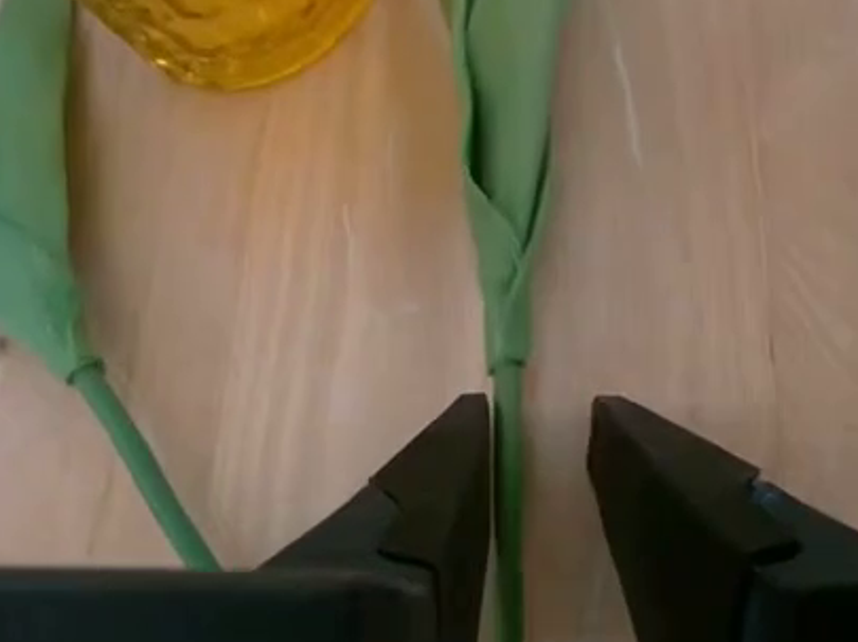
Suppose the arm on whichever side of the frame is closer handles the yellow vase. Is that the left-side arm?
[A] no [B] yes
B
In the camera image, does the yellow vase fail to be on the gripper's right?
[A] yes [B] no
A
